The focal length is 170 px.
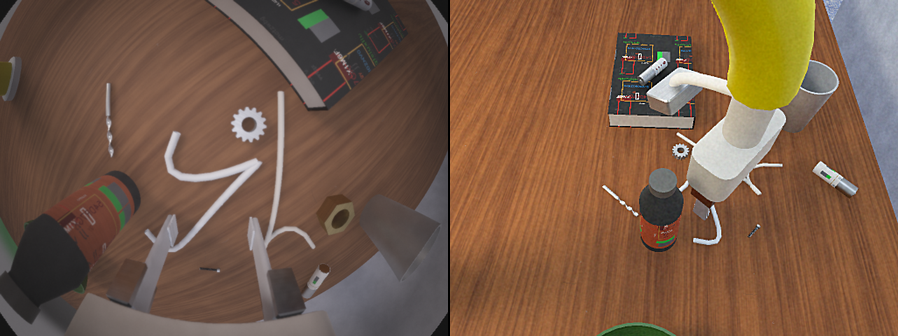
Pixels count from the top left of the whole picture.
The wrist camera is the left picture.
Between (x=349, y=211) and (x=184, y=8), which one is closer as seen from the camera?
(x=184, y=8)

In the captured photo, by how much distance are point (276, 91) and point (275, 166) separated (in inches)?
2.57

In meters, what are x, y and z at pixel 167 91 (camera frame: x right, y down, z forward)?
(-0.048, -0.064, 0.125)

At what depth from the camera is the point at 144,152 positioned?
0.14 meters

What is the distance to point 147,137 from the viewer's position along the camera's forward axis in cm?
13.6

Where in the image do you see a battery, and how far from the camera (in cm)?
(316, 280), 17.7 cm

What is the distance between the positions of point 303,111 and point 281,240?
139 millimetres

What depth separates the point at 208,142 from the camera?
0.452 ft

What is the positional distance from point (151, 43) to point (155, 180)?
130 millimetres

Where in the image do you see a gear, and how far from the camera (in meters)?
(258, 124), 0.124 meters

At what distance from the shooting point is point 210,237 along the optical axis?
0.17 m

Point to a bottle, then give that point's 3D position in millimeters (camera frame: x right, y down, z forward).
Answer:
(70, 240), at (-89, 42, 60)

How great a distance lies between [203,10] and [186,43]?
1.60 inches

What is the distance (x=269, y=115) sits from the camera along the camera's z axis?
131mm

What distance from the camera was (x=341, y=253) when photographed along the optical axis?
184mm

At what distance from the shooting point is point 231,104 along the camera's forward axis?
0.13m

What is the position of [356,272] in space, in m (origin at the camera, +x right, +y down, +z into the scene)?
(0.394, 0.311, 0.313)

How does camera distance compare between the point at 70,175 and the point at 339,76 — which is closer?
the point at 339,76

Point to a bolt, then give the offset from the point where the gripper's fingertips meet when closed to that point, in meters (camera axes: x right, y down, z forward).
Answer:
[208,268], offset (-0.007, 0.069, 0.025)

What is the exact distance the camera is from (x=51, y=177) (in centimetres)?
14.8

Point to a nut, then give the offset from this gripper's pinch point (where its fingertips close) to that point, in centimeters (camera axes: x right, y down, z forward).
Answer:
(331, 210), offset (11.9, -1.4, -1.5)

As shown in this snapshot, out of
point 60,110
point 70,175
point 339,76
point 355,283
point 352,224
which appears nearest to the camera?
point 339,76
